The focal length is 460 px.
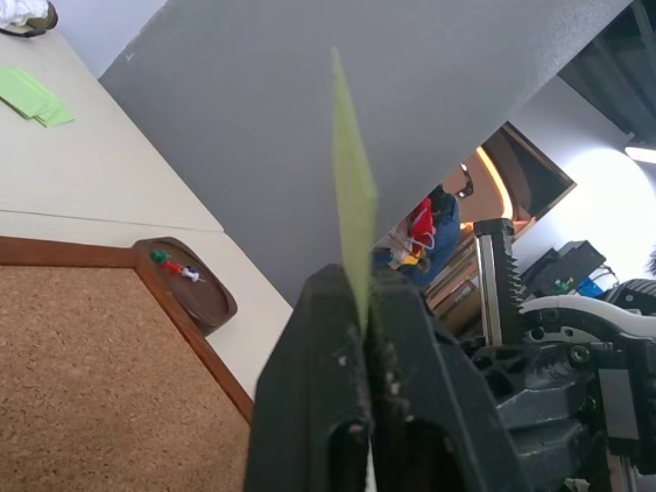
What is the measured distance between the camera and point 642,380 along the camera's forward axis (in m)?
0.127

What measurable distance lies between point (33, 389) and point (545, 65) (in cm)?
118.2

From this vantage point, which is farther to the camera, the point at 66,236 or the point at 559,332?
the point at 66,236

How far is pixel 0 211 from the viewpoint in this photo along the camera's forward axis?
0.864 ft

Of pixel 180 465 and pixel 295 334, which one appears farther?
pixel 180 465

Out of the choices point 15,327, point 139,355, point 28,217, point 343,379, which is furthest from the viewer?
point 28,217

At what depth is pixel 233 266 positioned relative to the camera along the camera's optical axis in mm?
603

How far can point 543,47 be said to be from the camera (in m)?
1.024

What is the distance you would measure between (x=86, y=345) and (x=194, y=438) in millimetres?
71

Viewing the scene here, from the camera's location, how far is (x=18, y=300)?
0.670 ft

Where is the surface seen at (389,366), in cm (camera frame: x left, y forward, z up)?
(-0.8, 6.2, -1.6)

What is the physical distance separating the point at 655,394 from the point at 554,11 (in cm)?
109.7

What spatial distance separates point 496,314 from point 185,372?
185mm

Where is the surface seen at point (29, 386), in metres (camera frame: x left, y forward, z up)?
(0.119, 0.175, -0.056)

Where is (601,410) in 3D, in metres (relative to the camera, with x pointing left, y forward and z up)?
(-0.078, 0.131, -0.047)

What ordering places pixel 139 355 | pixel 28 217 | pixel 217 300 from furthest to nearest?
pixel 217 300, pixel 28 217, pixel 139 355

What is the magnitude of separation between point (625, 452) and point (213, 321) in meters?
0.286

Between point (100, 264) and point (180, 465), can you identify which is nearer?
point (180, 465)

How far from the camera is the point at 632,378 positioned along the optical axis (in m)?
0.129

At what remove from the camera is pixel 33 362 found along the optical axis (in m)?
0.185

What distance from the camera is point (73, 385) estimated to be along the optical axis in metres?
0.193

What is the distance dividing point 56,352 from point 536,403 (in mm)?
194

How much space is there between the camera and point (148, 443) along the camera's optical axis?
0.663ft
